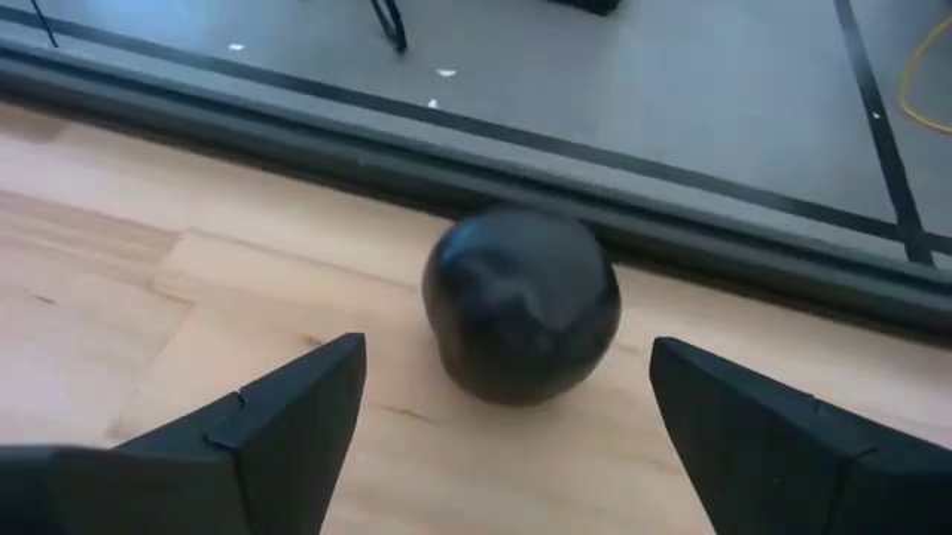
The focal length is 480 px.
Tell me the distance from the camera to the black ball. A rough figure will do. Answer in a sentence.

It's about 12 centimetres away.

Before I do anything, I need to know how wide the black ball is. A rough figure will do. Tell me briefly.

About 5 centimetres.

